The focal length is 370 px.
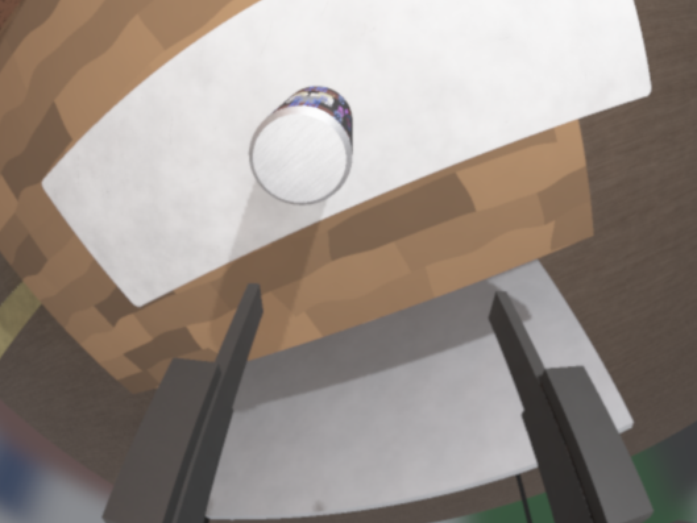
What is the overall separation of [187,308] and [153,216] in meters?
0.136

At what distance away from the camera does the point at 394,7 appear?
0.262 metres

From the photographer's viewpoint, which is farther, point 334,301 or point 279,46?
point 334,301

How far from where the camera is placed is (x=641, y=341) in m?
1.814

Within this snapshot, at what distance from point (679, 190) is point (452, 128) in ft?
5.788

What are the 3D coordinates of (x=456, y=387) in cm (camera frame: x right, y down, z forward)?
(19.3, 22.6, 61.5)

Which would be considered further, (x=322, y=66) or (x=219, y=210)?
(x=219, y=210)

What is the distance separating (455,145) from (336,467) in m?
0.558

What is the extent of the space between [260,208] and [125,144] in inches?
6.53

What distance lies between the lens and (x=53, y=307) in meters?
0.462

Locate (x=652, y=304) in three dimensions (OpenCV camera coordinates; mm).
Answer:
(1787, 247, 1641)

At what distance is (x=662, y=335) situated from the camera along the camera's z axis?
1.792 meters

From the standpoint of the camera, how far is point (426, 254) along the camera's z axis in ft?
1.318

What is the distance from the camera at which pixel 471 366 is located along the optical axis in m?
0.636

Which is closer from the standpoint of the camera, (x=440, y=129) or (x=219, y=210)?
(x=440, y=129)

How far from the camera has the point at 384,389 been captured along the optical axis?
689 mm

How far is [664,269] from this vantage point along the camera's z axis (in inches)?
59.07
